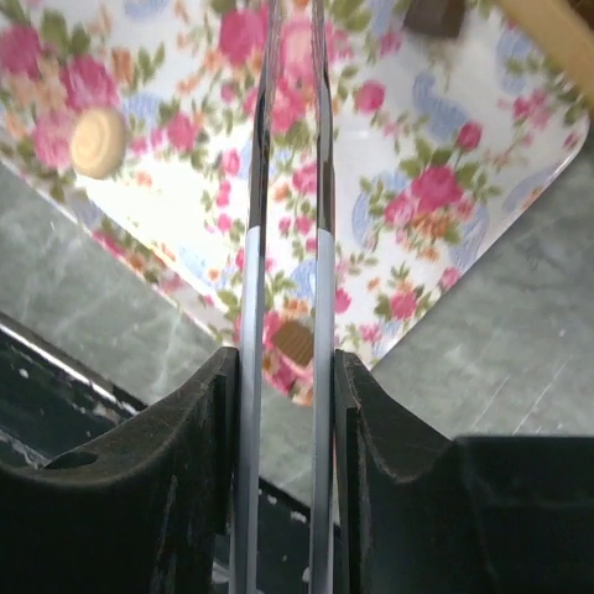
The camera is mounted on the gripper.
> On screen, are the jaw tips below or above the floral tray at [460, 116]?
Below
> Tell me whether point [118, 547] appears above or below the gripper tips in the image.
Below
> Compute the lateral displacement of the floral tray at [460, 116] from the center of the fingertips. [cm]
8.0 cm right
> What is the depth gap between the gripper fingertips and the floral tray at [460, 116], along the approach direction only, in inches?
About 6.3 in
